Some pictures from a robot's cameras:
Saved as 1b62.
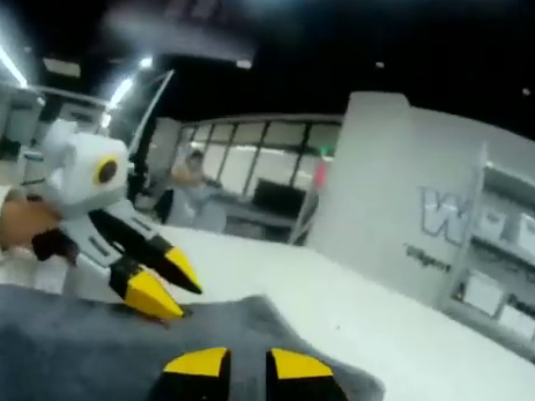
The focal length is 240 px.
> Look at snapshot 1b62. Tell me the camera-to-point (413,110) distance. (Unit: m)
2.39
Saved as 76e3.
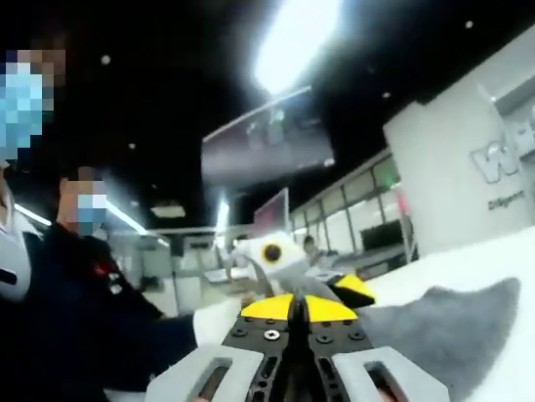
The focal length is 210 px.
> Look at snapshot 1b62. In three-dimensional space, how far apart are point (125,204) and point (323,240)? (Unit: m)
2.69
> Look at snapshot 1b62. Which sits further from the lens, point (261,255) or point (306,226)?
point (306,226)
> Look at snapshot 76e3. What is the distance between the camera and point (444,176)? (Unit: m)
1.89
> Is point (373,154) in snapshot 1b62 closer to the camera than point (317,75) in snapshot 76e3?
no
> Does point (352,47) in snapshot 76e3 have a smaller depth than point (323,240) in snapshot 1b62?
yes
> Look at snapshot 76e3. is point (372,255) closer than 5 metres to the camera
yes
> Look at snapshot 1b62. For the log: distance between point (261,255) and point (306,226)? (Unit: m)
2.20
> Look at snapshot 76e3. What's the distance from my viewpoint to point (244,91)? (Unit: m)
2.07
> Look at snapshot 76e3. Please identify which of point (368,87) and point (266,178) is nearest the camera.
point (266,178)
